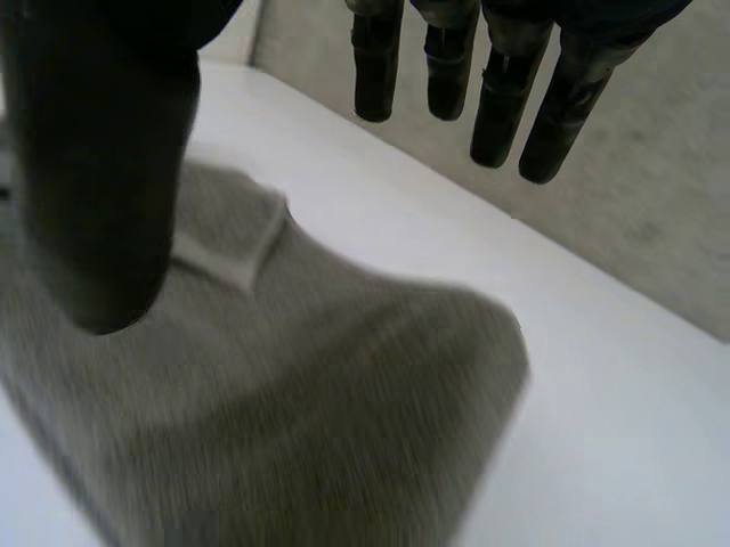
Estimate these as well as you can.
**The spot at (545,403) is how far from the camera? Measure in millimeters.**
About 327 mm

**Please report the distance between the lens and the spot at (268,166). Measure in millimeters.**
About 482 mm

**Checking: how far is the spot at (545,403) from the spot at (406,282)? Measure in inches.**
About 5.5 in

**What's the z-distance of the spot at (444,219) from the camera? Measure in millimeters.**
About 543 mm

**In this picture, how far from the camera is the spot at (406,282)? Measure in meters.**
About 0.376 m

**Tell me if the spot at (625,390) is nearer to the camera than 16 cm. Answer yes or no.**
No

